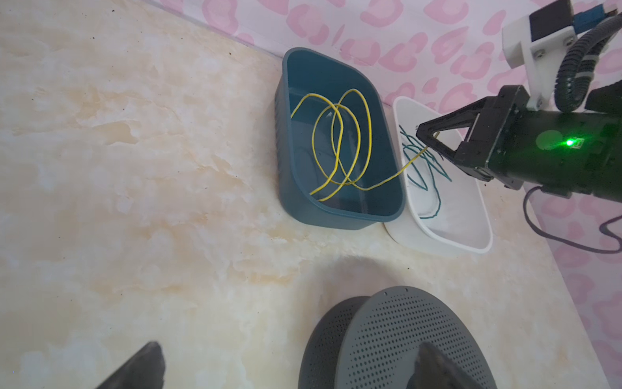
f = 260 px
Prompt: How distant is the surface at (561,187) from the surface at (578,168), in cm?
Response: Approx. 1.8 centimetres

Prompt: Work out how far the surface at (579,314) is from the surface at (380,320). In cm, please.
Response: Approx. 63.7 centimetres

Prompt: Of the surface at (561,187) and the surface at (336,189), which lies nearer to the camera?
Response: The surface at (561,187)

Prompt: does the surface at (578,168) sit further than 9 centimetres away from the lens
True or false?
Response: True

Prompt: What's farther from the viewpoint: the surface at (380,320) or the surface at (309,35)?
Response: The surface at (309,35)

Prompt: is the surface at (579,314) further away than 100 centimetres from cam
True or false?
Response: False

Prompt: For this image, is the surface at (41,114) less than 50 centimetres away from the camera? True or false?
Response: True

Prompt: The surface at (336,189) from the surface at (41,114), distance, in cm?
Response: Approx. 34.2 centimetres

